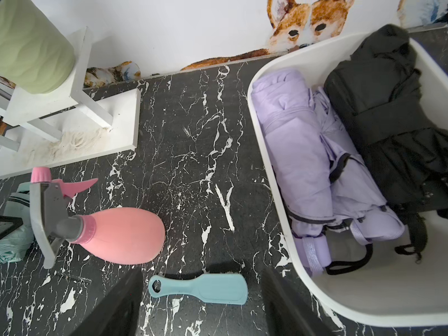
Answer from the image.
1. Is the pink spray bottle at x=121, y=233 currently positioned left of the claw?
yes
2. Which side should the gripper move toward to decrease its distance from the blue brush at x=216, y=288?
right
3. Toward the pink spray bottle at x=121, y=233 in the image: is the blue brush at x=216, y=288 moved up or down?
up
